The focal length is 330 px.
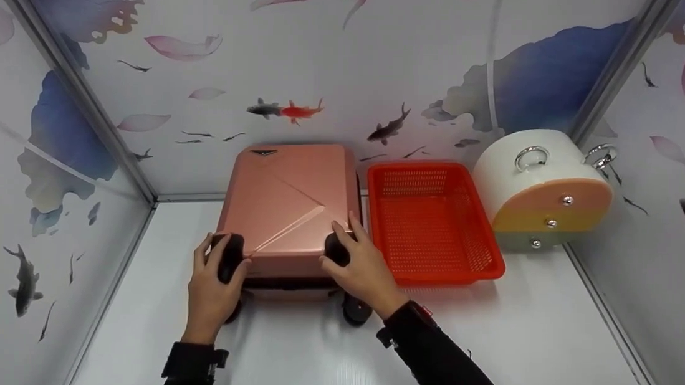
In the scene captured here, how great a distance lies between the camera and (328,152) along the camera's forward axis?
815mm

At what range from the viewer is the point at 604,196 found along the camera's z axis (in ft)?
2.295

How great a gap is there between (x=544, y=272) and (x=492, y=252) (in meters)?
0.193

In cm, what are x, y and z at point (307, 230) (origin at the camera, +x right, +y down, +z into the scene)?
(-7.0, 7.5, 64.8)

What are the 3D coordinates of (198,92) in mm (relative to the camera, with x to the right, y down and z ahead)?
(-347, -241, 788)

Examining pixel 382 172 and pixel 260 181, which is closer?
pixel 260 181

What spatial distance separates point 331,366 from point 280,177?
40.9 centimetres

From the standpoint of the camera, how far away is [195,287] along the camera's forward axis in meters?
0.566

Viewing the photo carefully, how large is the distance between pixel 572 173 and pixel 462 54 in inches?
13.21

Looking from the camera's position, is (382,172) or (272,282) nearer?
(272,282)

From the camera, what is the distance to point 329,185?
28.77 inches

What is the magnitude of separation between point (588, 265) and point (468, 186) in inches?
14.37

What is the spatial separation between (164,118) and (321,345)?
2.230 ft

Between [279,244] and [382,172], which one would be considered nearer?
[279,244]

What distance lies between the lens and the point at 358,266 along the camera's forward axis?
22.55 inches

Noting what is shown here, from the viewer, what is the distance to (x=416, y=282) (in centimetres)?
70.9

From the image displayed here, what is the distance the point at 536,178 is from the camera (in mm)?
690

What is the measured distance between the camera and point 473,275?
0.698 metres

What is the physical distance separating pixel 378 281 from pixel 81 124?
2.542ft

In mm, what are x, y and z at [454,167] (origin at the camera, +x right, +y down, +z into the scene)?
(308, -68, 930)

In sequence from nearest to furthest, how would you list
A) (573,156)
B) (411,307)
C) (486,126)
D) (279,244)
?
(411,307), (279,244), (573,156), (486,126)

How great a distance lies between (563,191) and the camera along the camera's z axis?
68.5 centimetres

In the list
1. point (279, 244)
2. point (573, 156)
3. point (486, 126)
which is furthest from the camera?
point (486, 126)
